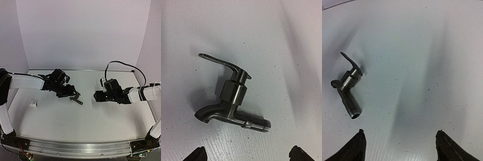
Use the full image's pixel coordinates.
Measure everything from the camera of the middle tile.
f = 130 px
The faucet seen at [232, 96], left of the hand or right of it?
Pretty sure it's left.
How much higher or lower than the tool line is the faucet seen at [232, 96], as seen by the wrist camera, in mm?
Approximately 14 millimeters up.
